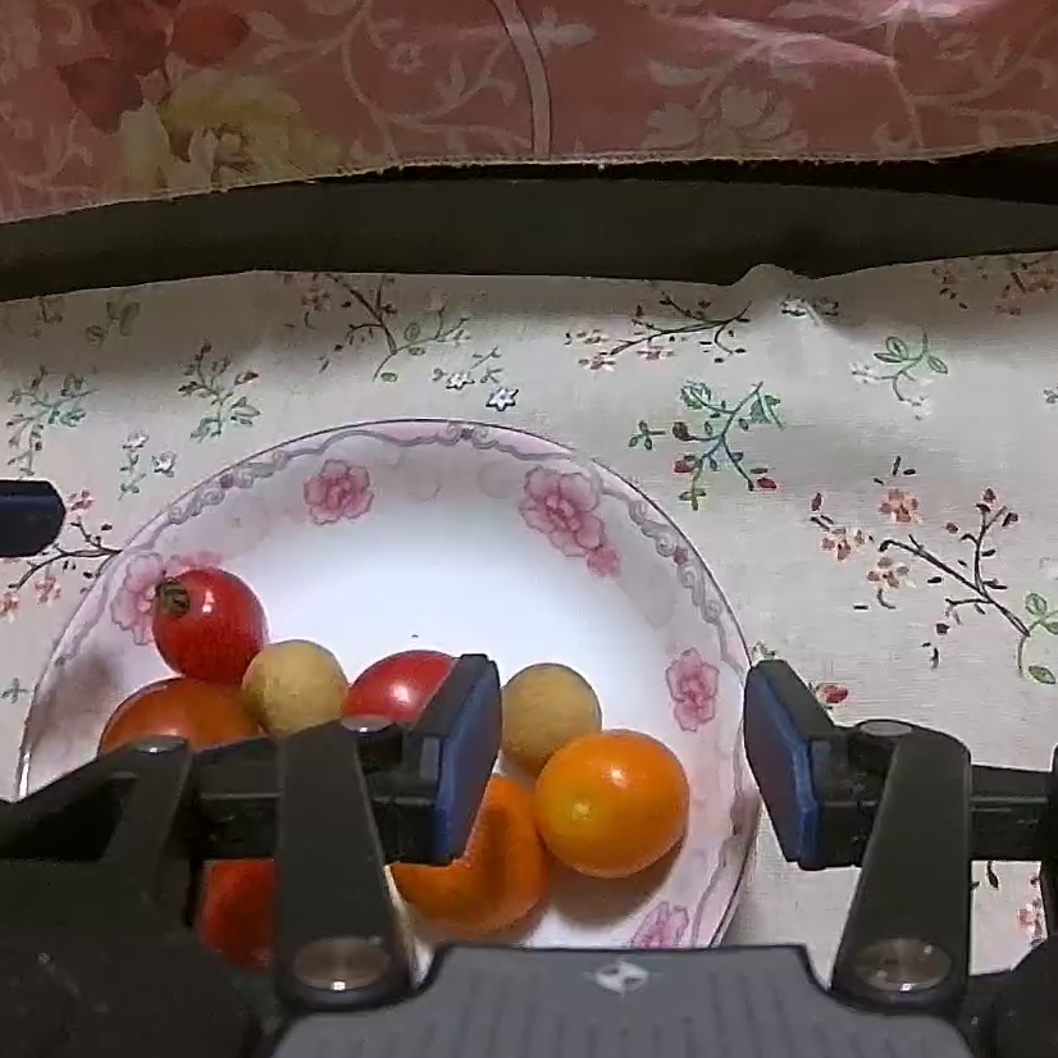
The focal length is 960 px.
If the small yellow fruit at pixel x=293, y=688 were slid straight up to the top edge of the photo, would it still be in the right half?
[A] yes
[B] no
B
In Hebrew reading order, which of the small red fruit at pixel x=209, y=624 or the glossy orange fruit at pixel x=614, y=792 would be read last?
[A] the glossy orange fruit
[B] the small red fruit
B
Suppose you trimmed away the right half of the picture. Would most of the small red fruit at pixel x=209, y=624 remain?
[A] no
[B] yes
B
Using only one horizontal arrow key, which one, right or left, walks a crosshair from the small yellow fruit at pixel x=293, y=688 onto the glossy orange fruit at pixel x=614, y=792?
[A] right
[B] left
A
